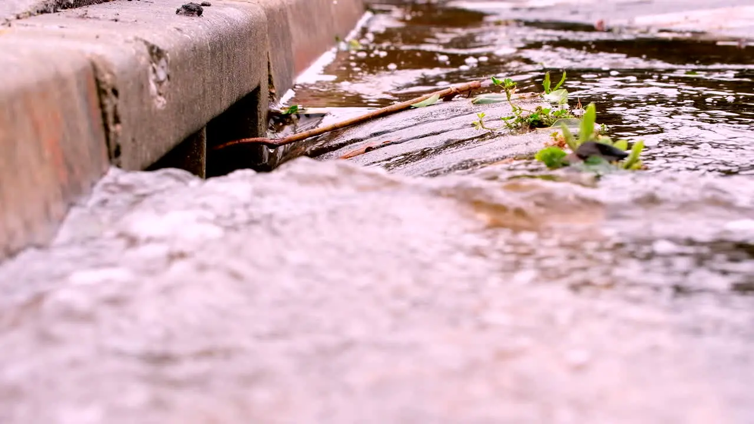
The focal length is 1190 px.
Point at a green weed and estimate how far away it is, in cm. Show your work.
Location: (592, 153)
Edges: (540, 150), (641, 152)
Size in pixels = sqrt((641 - 540)^2 + (152 - 150)^2) = 101 px
True size: about 14.8 cm
Distance from the camera = focal length * true size / size in pixels = 1190 * 14.8 / 101 = 174.4 cm
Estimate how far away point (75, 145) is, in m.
1.539
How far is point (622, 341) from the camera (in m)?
1.338
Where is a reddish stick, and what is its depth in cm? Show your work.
Location: (357, 119)
Edges: (212, 149), (489, 83)
Size in pixels = sqrt((489 - 212)^2 + (149 - 83)^2) = 285 px
True size: about 57.3 cm
Distance from the camera = focal length * true size / size in pixels = 1190 * 57.3 / 285 = 239.3 cm
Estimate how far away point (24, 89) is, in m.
1.456
